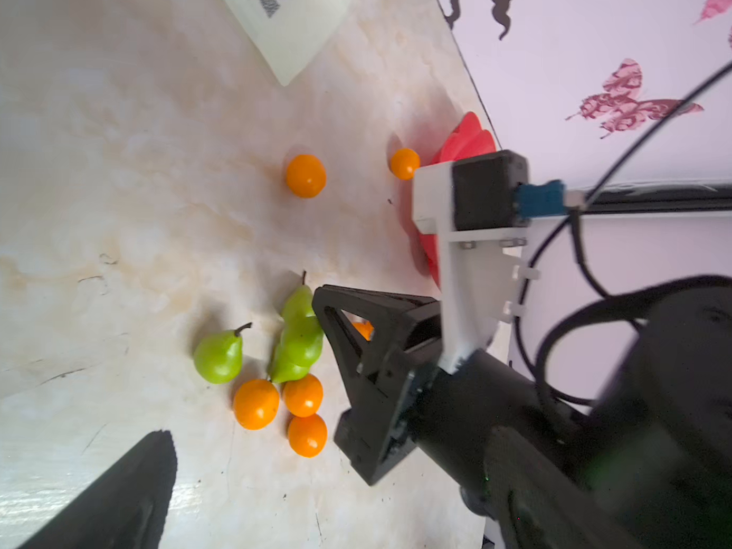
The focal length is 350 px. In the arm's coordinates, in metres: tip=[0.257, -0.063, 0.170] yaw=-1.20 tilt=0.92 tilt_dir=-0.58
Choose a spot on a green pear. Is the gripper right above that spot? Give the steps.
Green pear: at (218, 350)
Spot straight below the gripper: (117, 350)
Offset right in the image ≈ 0.051 m
Offset up in the image ≈ -0.006 m
Image right, in the arm's axes = (cos(yaw), sin(yaw)) = (cos(-1.20), sin(-1.20)) = (0.362, -0.932)
Image up, in the arm's axes = (-sin(yaw), cos(yaw)) = (0.932, 0.362)
Move = offset right × image right + offset up × image up = 0.051 × (0.362, -0.932) + (-0.006) × (0.932, 0.362) = (0.013, -0.050) m
Target = tip + move = (0.257, -0.063) + (0.013, -0.050) = (0.270, -0.113) m
Length of the move = √(0.013² + (-0.050)²) = 0.052 m
Lined up (within 0.02 m)? 0.052 ≥ 0.02, so no
